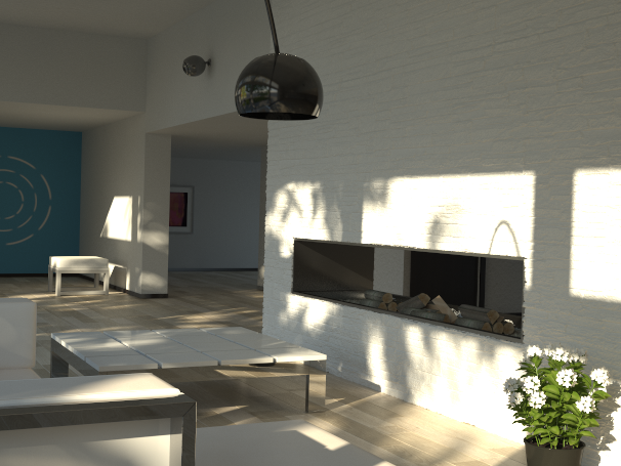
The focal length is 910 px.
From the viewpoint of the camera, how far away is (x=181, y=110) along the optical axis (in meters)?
9.46

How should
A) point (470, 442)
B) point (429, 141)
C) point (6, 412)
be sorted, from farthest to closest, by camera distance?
point (429, 141) > point (470, 442) > point (6, 412)

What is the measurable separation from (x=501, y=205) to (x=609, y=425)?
119 cm

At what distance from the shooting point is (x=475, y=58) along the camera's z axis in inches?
184

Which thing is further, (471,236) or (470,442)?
(471,236)

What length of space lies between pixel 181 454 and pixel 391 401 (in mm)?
3312

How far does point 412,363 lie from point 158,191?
623cm

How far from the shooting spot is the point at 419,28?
5.14 m

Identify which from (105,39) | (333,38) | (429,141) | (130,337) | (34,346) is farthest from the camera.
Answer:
(105,39)

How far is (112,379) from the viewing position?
2177 mm

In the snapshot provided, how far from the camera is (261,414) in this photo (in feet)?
15.7

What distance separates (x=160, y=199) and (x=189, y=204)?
489 centimetres

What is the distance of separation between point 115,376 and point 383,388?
339cm

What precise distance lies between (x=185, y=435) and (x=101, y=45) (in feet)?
29.7

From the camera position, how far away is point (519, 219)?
435 cm

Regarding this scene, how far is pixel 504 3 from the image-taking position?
448 centimetres

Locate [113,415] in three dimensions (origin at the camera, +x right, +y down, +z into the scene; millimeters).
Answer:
(-417, 385, 1922)

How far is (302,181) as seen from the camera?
21.3 feet

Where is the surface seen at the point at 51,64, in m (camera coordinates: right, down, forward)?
(-2.90, -1.90, 10.18)

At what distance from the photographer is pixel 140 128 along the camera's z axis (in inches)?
427

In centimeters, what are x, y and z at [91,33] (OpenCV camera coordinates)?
(-250, -228, 1036)

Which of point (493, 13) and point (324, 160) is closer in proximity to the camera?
point (493, 13)

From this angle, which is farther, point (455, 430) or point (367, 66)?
point (367, 66)
